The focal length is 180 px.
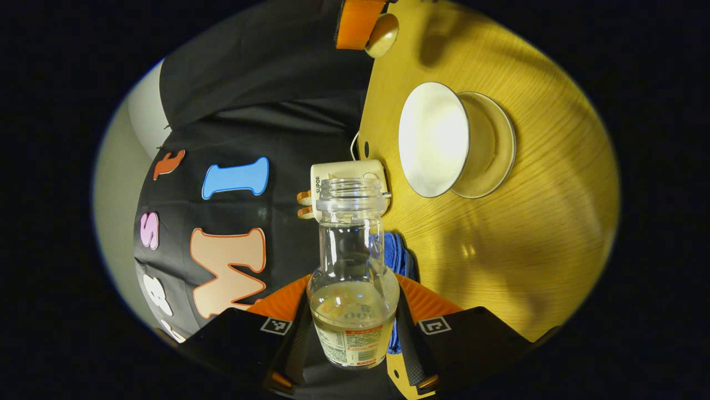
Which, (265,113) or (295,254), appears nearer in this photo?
(295,254)

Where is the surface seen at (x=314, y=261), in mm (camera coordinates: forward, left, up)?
(453, 110, -179)

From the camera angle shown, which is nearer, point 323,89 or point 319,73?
point 319,73

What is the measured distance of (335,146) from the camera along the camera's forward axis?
2.114ft

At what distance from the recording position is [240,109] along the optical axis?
0.601 metres

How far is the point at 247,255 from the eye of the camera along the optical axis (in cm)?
40.9

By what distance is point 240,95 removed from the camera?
1.646 feet

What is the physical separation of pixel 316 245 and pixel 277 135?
501mm

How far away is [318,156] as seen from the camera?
0.604 metres

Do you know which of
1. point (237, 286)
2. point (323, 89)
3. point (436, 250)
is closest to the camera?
point (436, 250)

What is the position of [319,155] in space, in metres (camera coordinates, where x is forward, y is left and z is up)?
(0.609, 0.125, 0.197)

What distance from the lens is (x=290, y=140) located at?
0.610 m

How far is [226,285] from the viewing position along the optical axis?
357 millimetres

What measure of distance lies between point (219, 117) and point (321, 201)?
93.8 cm

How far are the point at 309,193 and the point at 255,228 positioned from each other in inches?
8.55

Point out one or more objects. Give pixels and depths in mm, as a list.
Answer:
- bottle (351, 289): 92 mm

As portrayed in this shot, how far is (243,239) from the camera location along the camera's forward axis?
424 mm

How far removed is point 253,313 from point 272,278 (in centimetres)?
41.4
